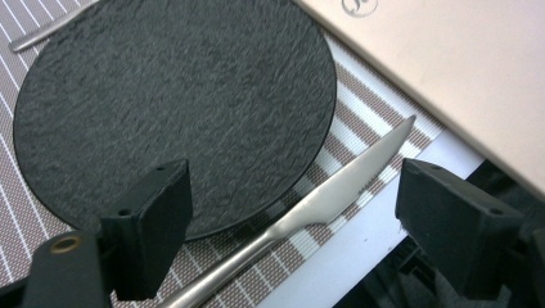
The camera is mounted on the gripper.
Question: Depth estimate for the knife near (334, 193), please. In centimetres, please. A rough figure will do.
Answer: 17 cm

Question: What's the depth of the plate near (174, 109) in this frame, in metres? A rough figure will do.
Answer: 0.19 m

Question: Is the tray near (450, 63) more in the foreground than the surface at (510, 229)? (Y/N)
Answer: N

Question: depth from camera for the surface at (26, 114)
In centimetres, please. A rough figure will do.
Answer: 18 cm

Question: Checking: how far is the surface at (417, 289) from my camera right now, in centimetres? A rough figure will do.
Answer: 23 cm

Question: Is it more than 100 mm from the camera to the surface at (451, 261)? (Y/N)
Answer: N

